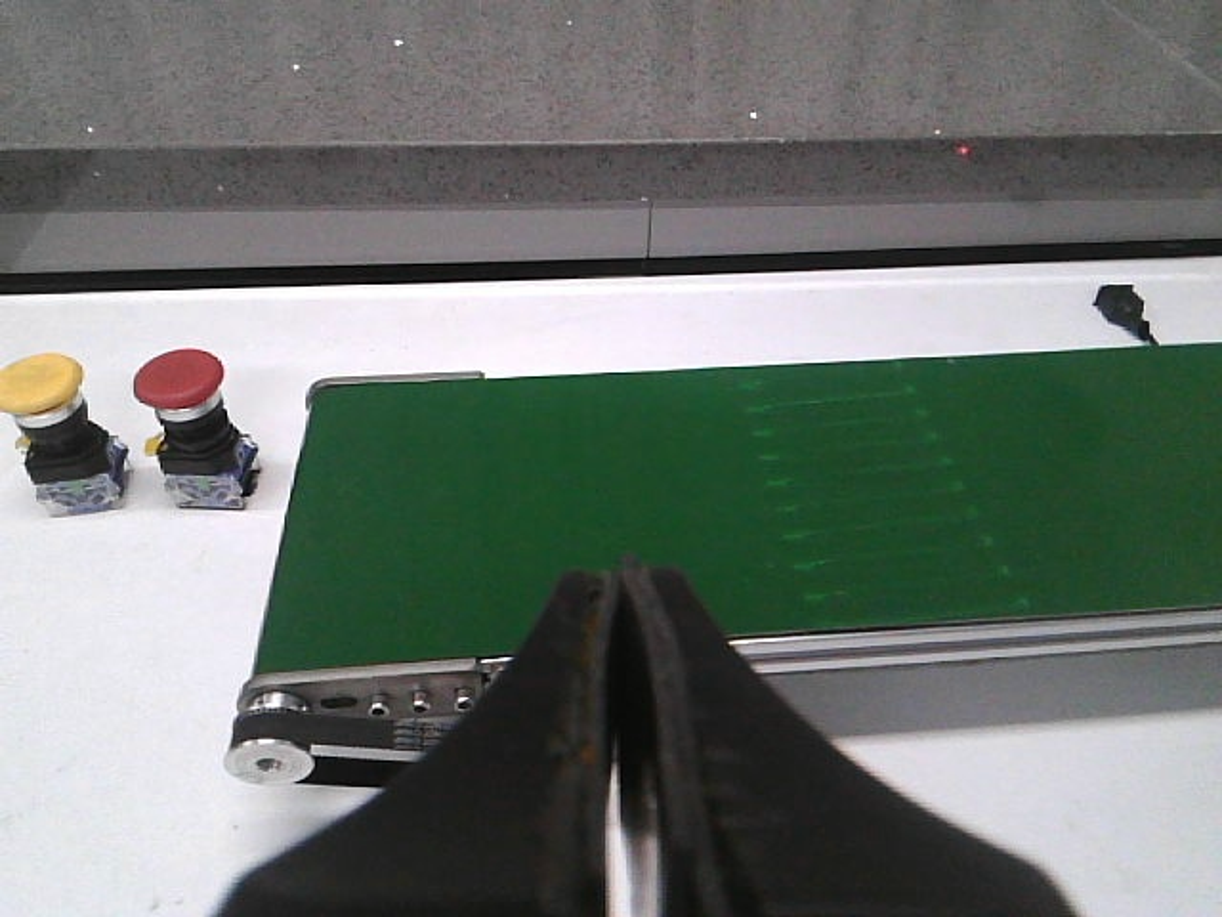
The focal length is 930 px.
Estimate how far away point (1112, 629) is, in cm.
34.3
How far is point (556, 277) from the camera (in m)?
0.62
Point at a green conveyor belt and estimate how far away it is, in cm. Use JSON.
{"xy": [1024, 486], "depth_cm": 38.8}
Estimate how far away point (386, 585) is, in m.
0.35
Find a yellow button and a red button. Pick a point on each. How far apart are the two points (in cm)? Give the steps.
Yellow button: pixel (41, 383), depth: about 41.9 cm
Red button: pixel (176, 381), depth: about 42.2 cm
Gap in the image plane: about 5.8 cm
Depth gap = 42.2 - 41.9 = 0.3 cm
Straight-line distance = sqrt(gap in the image plane^2 + depth gap^2) = sqrt(5.8^2 + 0.3^2) = 5.8 cm
